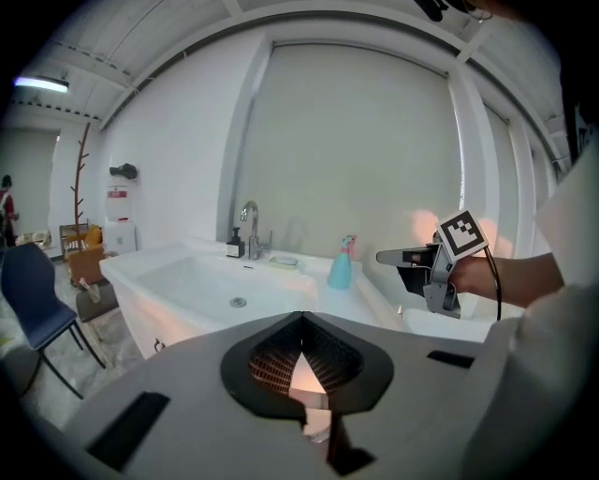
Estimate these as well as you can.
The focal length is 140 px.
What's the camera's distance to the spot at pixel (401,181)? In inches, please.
About 27.4 inches
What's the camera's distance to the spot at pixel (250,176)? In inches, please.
About 32.0 inches
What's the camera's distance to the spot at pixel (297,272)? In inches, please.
About 23.1 inches
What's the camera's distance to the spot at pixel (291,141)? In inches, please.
About 29.5 inches
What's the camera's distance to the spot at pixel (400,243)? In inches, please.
About 29.4 inches
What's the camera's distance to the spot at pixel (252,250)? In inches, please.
About 24.7 inches
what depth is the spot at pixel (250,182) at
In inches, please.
About 32.1 inches
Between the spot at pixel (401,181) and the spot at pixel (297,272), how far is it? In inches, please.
About 31.2 inches
